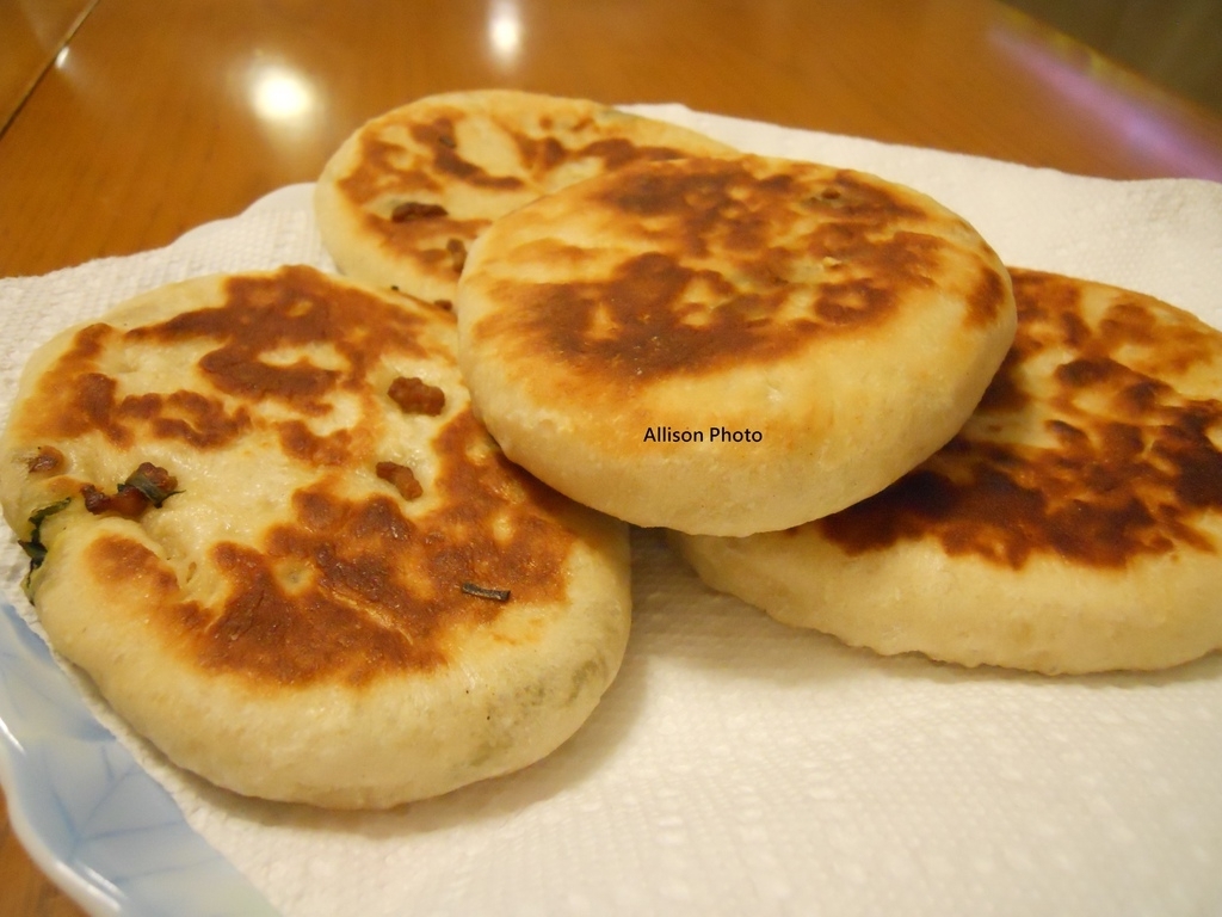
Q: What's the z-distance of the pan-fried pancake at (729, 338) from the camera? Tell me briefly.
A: The estimated depth of the pan-fried pancake at (729, 338) from the camera is 206mm.
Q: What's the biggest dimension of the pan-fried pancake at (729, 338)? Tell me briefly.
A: Along its longest axis, the pan-fried pancake at (729, 338) measures 93mm.
